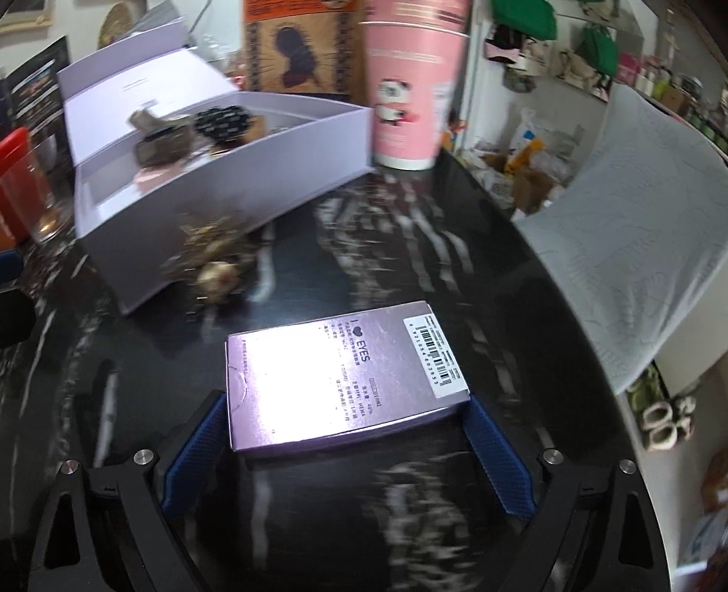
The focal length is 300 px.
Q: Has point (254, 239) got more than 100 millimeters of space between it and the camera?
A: yes
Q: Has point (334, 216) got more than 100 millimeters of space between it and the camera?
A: yes
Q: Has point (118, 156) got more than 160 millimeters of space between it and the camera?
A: yes
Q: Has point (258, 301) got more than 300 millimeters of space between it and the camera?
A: no
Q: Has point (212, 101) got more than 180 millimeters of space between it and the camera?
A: yes
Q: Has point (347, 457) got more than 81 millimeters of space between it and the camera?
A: yes
